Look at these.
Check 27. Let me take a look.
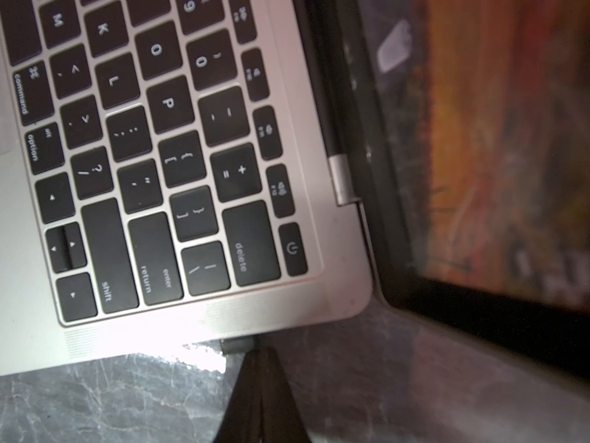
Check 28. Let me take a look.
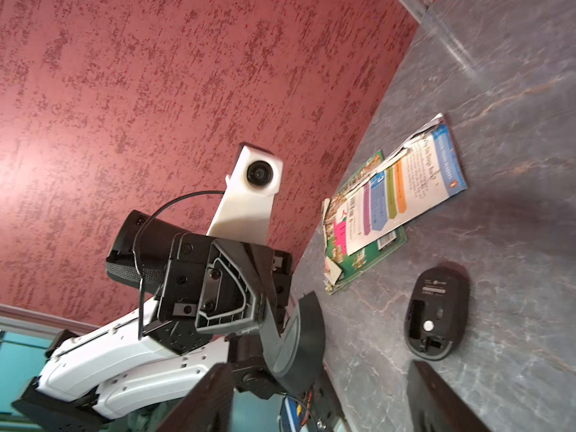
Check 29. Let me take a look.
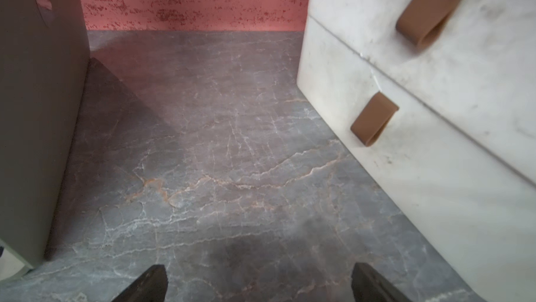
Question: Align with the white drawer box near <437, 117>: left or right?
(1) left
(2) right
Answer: (2)

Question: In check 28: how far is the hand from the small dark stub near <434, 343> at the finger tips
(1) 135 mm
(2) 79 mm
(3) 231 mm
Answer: (3)

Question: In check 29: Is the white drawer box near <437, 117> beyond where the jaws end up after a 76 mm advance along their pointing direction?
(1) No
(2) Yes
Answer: (1)

